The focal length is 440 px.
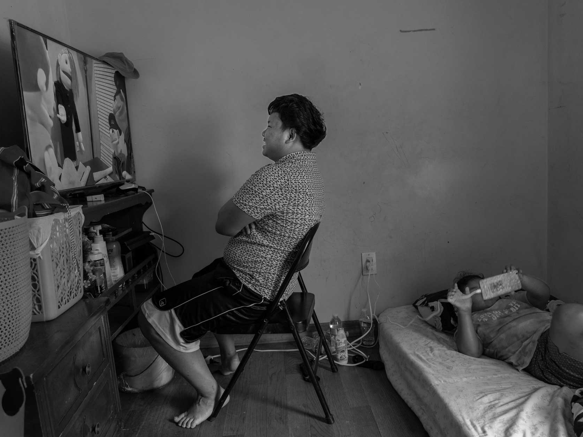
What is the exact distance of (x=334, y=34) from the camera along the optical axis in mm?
2337

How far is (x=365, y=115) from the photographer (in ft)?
7.92

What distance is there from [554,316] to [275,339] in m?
1.42

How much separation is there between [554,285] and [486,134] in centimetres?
95

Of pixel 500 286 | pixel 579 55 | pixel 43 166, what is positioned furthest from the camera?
pixel 579 55

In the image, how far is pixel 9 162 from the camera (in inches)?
46.8

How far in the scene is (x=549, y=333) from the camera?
1.59m

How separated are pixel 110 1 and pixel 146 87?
459 mm

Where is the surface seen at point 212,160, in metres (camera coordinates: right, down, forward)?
(-0.43, -0.31, 2.37)

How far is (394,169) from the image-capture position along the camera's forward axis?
2463 millimetres

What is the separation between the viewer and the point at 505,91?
245 centimetres

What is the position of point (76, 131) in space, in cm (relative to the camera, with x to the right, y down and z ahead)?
(-86, -35, 176)

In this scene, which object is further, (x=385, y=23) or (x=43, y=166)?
(x=385, y=23)

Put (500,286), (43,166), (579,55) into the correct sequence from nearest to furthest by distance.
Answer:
1. (43,166)
2. (500,286)
3. (579,55)

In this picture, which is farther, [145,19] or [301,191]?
[145,19]

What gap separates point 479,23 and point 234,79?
1.37 metres

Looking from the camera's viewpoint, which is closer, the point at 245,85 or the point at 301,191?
the point at 301,191

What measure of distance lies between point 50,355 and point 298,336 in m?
1.02

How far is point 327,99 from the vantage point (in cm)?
238

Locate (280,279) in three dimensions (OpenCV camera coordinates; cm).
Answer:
(-4, 24, 174)

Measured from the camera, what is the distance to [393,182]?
2.47 m

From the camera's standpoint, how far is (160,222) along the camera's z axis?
240 cm

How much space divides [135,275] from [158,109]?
0.90 meters
